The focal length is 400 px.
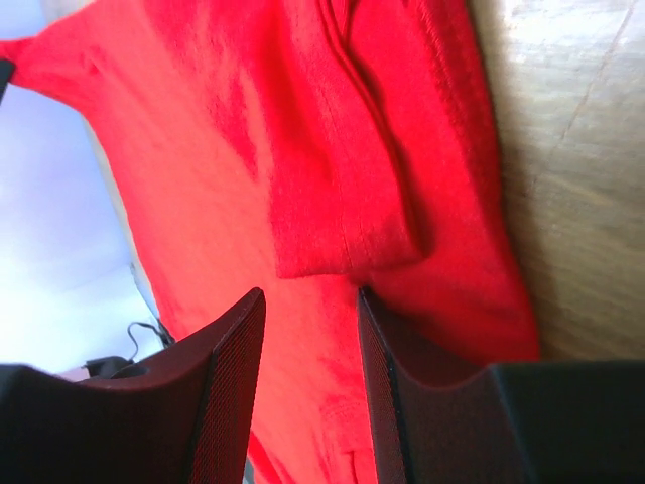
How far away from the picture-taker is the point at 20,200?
70.3 cm

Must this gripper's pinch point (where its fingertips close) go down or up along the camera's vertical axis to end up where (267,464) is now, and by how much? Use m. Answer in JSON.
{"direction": "down", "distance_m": 0.210}

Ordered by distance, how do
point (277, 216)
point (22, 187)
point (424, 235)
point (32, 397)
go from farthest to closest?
point (22, 187)
point (277, 216)
point (424, 235)
point (32, 397)

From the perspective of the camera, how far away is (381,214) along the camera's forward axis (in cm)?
11.4

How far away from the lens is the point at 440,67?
84 millimetres

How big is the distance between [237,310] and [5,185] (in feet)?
2.564

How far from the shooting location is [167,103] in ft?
0.842

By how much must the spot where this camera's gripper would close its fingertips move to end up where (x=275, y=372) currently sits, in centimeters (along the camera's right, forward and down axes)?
(-2.9, 13.1, 7.1)

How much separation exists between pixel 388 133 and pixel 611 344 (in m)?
0.072

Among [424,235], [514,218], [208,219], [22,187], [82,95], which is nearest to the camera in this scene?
[514,218]

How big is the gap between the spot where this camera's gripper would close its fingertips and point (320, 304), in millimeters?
35

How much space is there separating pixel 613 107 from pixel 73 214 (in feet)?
2.898

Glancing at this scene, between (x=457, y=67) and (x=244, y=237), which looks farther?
(x=244, y=237)

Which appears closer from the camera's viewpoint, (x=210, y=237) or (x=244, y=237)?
(x=244, y=237)

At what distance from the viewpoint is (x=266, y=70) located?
0.121m

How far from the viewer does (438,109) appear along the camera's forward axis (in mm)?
89

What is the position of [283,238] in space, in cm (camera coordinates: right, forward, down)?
(-1.4, 13.6, -0.2)

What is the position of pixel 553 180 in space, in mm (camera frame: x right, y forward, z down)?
(46, 79, -13)

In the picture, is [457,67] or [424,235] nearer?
[457,67]

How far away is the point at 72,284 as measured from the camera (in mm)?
818

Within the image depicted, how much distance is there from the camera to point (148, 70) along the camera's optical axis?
10.29 inches

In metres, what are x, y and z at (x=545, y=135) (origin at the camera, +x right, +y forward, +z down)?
(0.043, 0.077, -0.021)

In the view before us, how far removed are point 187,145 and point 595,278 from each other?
237mm

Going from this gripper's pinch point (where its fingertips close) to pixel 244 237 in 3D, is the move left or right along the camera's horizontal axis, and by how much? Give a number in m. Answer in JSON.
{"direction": "left", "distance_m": 0.041}

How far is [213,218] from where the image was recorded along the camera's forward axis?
0.267 m

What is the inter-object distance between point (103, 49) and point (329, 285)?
30.6cm

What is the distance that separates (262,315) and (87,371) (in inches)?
24.80
